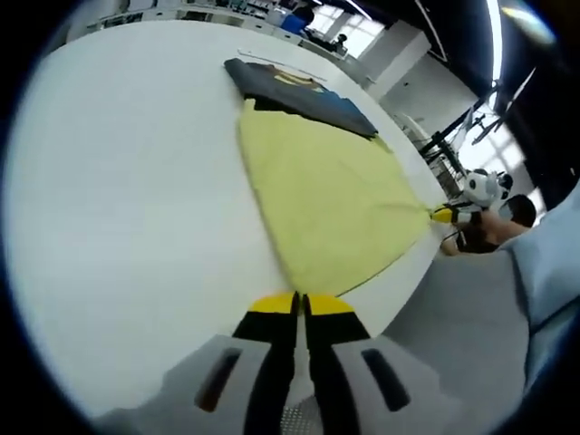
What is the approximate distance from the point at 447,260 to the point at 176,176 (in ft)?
1.354

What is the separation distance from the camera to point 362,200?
229 millimetres

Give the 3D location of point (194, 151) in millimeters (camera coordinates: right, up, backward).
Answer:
(-94, 55, -149)

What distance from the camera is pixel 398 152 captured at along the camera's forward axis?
46.0 centimetres

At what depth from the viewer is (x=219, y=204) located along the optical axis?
0.453 feet

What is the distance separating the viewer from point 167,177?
12.5 centimetres

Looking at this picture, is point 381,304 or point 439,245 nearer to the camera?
point 381,304

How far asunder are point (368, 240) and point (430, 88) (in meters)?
5.234

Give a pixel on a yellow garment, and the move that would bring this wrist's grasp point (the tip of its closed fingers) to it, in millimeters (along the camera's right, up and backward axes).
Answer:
(331, 204), offset (37, 59, -72)

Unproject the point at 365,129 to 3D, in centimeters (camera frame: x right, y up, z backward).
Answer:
(15.0, 18.6, -37.8)

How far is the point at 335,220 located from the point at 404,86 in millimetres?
5376

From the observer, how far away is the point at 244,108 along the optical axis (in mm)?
210

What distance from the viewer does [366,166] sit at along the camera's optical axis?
0.943 feet

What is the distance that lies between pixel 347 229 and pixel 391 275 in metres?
0.077

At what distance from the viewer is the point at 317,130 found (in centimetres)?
26.5

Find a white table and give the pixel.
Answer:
(127, 208)

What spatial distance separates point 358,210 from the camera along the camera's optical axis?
0.703 feet

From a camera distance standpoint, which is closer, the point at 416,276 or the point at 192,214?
the point at 192,214

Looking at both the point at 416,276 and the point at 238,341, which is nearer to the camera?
the point at 238,341
